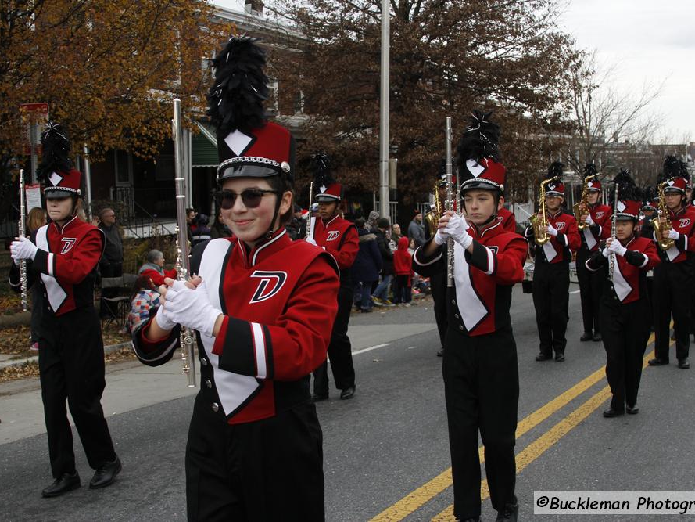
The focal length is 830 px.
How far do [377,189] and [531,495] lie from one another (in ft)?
60.2

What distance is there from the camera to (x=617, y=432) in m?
6.96

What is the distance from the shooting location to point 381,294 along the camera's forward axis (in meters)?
17.3

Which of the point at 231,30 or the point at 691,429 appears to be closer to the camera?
the point at 691,429

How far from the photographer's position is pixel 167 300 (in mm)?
2862

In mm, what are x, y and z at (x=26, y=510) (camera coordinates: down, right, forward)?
(1610, -2069, 5360)

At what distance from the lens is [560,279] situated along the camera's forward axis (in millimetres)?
10816

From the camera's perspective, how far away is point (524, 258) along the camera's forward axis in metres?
5.01

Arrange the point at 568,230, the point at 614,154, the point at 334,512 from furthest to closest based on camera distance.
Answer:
the point at 614,154
the point at 568,230
the point at 334,512

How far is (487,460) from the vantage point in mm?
4758

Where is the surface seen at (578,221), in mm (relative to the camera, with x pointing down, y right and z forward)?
(-561, 3254, 11643)

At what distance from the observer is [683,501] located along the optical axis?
5342mm

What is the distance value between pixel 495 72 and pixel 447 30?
5.78 feet

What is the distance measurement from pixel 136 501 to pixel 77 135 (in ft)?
30.0

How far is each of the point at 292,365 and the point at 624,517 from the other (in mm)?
3139

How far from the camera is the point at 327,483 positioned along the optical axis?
228 inches

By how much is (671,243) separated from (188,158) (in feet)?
46.9

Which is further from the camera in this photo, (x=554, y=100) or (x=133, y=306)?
(x=554, y=100)

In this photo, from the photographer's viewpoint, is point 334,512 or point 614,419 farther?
point 614,419

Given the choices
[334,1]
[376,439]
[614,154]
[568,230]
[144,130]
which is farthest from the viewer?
[614,154]

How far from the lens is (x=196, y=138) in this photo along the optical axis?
23.0m

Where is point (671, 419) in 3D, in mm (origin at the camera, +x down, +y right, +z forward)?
(1410, 2889, 7386)

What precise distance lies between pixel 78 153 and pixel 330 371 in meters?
6.82
